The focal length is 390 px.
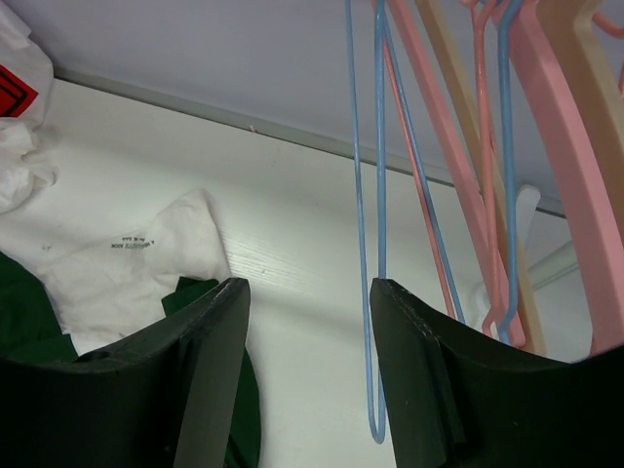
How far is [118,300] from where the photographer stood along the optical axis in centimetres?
52.8

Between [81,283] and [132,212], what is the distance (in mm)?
126

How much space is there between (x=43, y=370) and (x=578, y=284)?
0.65m

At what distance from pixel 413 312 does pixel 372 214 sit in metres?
0.49

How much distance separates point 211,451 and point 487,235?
18.7 centimetres

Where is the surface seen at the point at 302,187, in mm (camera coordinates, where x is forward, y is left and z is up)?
(603, 9, 70)

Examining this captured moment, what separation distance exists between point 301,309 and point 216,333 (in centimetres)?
44.6

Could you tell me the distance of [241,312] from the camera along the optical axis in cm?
13.6

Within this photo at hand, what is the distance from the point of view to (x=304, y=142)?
632 millimetres

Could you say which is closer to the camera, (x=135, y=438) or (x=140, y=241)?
(x=135, y=438)

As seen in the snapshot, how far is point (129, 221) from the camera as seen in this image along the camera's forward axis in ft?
1.92

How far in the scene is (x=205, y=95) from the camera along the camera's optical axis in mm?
639

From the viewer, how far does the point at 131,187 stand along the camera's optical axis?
1.999 feet

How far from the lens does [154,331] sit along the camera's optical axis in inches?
3.54

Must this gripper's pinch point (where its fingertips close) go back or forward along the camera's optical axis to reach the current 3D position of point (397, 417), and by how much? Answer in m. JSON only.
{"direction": "back", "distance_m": 0.043}

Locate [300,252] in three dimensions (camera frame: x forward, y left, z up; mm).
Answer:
(568, 11, -29)

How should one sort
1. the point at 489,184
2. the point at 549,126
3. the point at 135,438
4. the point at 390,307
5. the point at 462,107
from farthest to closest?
the point at 462,107 > the point at 489,184 > the point at 549,126 > the point at 390,307 > the point at 135,438

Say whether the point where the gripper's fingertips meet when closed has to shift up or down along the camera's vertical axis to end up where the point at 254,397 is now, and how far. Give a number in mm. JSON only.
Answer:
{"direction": "down", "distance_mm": 187}

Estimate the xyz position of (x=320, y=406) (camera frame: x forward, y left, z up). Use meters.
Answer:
(0.498, -0.015, -0.226)

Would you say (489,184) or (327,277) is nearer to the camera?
(489,184)

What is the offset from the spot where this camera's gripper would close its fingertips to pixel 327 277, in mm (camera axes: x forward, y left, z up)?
(406, -27, -44)

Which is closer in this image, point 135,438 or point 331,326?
point 135,438

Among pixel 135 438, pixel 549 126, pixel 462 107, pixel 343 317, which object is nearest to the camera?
pixel 135 438

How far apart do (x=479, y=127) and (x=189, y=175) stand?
1.568 feet

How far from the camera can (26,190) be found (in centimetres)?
59.1

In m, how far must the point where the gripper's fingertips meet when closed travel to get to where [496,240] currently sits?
0.13

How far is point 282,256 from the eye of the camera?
0.57m
